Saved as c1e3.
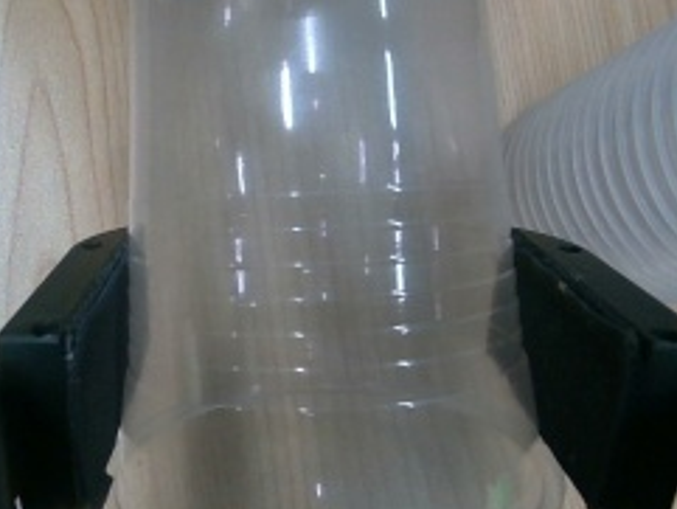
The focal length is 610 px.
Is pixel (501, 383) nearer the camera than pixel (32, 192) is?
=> yes
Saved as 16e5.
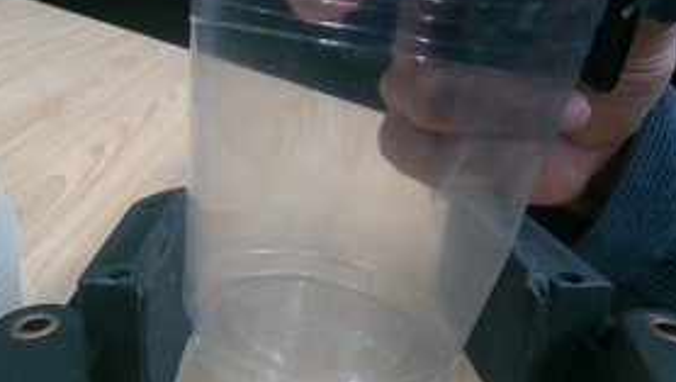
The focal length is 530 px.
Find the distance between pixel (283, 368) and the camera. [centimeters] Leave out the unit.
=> 8.6
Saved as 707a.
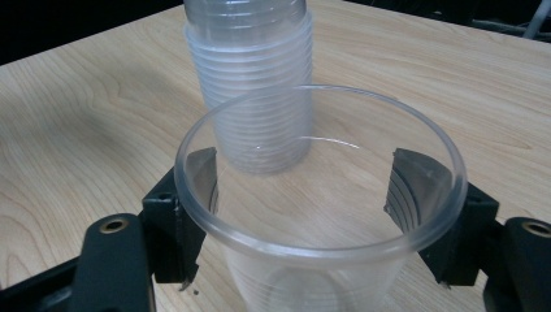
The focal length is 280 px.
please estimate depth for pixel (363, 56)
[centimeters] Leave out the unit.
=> 30.8
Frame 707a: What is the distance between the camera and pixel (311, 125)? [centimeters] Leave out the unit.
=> 14.5
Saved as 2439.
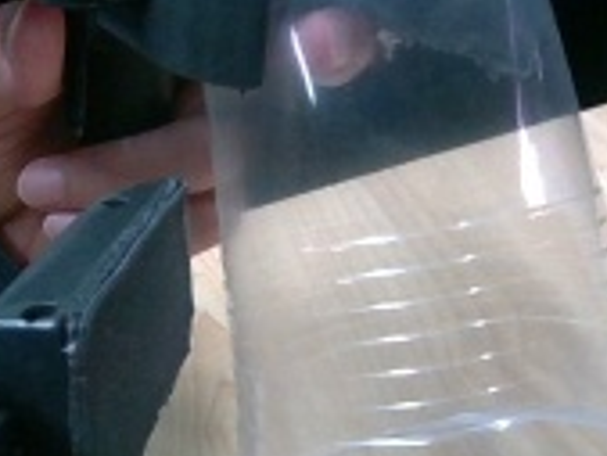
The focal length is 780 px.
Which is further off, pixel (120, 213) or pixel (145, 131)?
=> pixel (145, 131)
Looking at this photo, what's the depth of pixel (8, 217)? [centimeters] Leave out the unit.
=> 22.6
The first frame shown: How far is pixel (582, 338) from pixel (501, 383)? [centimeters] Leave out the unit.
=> 2.2
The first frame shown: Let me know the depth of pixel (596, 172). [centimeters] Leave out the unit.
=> 15.6
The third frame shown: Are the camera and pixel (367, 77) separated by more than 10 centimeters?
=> yes
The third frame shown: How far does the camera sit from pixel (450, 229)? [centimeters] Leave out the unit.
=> 6.8
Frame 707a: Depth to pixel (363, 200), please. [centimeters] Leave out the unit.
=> 17.2
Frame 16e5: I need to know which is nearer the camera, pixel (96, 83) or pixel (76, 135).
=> pixel (76, 135)
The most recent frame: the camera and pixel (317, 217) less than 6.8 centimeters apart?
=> no
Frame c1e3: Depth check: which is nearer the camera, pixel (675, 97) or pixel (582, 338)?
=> pixel (582, 338)
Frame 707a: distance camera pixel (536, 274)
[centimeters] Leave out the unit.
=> 5.0
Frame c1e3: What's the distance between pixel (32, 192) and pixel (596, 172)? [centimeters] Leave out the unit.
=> 14.4
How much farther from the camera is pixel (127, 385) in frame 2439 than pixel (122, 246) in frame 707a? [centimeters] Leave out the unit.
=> 2.2
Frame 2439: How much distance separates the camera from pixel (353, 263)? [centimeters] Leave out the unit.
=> 11.0
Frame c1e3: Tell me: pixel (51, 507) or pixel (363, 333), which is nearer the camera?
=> pixel (51, 507)
